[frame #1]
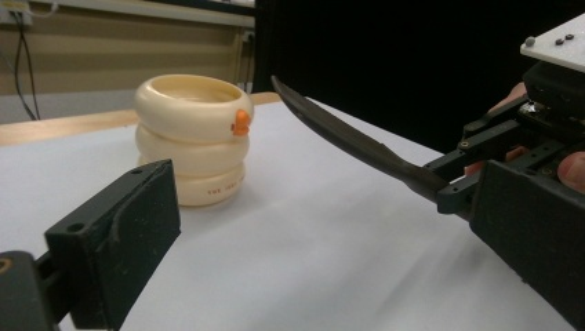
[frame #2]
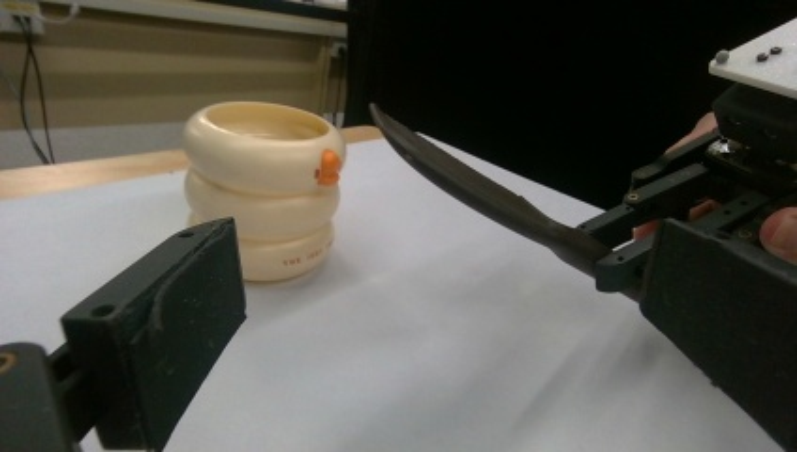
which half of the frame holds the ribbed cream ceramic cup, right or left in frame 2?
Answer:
Left
